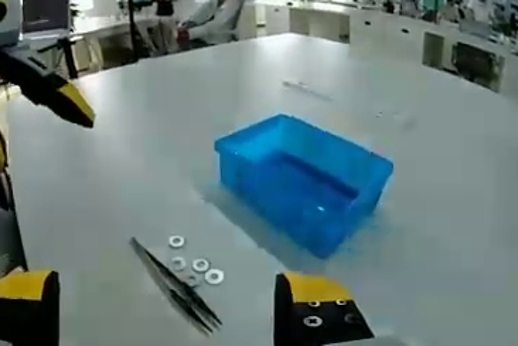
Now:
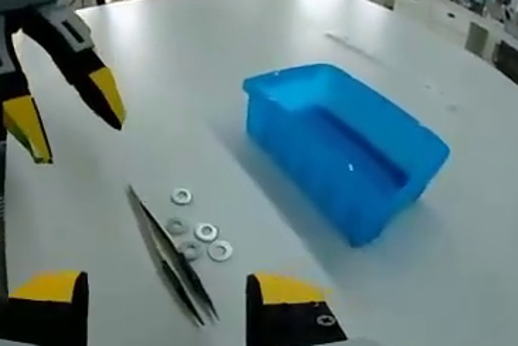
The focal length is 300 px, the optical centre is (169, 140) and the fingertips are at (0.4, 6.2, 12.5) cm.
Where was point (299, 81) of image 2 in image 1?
[260, 134]
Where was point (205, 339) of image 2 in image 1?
out of view
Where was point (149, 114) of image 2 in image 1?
[134, 177]
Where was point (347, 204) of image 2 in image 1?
[310, 227]
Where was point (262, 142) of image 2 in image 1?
[235, 190]
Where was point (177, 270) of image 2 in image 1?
[184, 296]
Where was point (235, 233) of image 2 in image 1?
[223, 262]
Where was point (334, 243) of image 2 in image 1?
[305, 258]
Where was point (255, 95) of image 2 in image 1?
[225, 153]
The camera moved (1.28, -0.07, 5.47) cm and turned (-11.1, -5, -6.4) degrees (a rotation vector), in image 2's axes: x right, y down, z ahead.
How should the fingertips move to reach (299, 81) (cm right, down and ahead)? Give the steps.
Same point in image 1: (260, 134)
Lens distortion: too large to triangulate
Depth by eye ~ 28.0 cm
Right of the camera ~ 13.1 cm
Down from the camera ~ -6.0 cm
From the fingertips = (right, down, depth) - fingertips = (13.1, -6.0, 28.0) - (0.4, 6.2, 12.5) = (12.7, -12.2, 15.5) cm
Between the fingers? no
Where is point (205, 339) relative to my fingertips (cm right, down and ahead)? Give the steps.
Same point in image 1: out of view, so can't triangulate
Depth by eye ~ 13.9 cm
Right of the camera ~ 2.0 cm
Down from the camera ~ 11.0 cm
From the fingertips = (right, down, depth) - fingertips = (2.0, 11.0, 13.9) - (0.4, 6.2, 12.5) = (1.6, 4.8, 1.4) cm
Between the fingers? no
